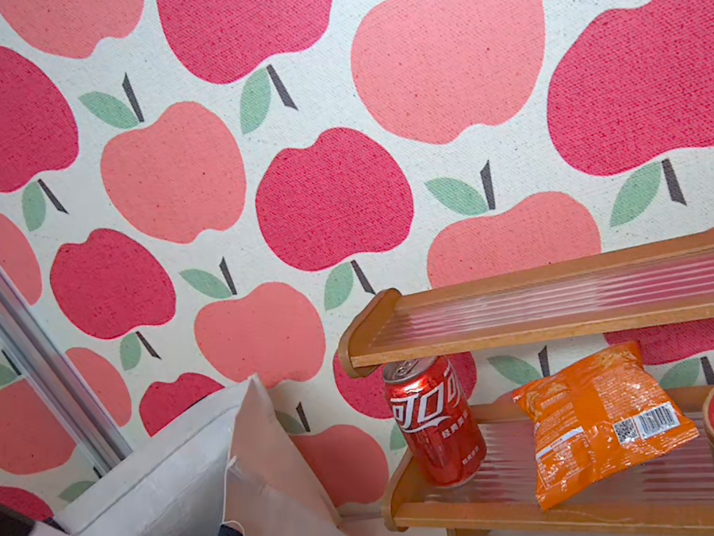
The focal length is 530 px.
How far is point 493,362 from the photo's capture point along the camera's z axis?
61.4 cm

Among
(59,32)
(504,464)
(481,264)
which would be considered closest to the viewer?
(504,464)

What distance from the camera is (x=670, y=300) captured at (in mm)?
325

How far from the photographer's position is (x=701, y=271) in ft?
1.106

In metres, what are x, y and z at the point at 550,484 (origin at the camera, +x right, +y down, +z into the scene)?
(0.154, 0.160, 0.390)

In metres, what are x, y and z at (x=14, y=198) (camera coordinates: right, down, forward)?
(-0.418, -0.075, 0.763)

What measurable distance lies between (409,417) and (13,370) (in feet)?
2.103

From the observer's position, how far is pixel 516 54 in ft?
1.605

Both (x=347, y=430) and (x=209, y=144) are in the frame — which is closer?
(x=209, y=144)

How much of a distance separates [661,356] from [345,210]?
1.240 feet

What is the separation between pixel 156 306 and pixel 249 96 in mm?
304

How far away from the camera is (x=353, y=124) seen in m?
0.573

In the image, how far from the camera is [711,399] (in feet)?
1.184

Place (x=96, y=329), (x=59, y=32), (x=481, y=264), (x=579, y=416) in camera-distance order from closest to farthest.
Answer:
(x=579, y=416) < (x=481, y=264) < (x=59, y=32) < (x=96, y=329)

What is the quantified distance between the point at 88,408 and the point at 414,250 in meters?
0.576

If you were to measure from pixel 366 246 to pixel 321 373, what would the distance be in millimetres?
184

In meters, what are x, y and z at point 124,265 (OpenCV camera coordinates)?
(-0.289, 0.002, 0.747)

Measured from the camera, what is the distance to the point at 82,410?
33.71 inches

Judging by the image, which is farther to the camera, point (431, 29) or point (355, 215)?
point (355, 215)

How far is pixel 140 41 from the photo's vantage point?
2.054 ft

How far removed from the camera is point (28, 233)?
77.9 cm

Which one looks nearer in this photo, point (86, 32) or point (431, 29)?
point (431, 29)

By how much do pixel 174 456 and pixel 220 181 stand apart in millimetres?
285
